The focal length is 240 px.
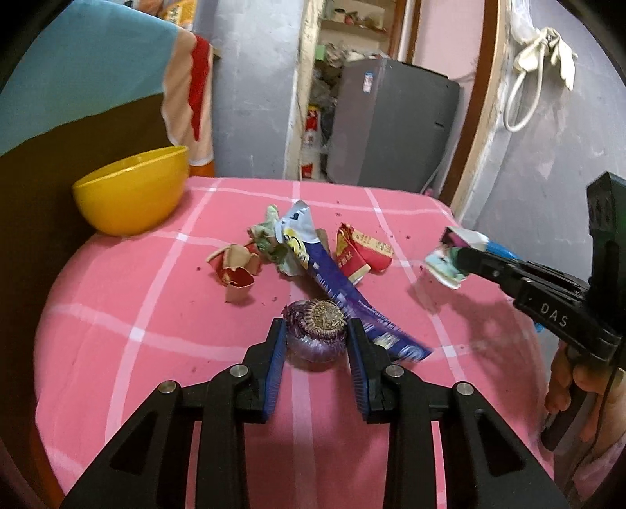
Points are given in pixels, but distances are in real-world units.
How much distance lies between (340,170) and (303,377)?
135.7 cm

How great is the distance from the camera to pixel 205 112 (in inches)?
15.49

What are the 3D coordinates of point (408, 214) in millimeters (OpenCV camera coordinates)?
(127, -67, 302)

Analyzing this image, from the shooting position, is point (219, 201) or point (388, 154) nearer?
point (219, 201)

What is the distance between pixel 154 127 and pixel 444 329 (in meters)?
0.445

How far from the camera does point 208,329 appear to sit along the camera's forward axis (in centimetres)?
13.7

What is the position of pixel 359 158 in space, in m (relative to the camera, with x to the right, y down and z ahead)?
(0.226, -0.519, 1.093)

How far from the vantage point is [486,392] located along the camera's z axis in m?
0.119

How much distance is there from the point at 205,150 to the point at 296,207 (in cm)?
39.1

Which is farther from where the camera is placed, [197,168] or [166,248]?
[197,168]

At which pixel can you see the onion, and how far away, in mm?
[316, 333], 120 mm

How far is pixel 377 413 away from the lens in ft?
0.218

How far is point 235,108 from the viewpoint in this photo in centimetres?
52.9

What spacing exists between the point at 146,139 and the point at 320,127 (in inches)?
56.14

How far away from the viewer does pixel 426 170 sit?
1148mm

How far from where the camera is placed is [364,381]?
3.17 inches

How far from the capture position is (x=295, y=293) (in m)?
0.176

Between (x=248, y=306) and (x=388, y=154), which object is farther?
(x=388, y=154)
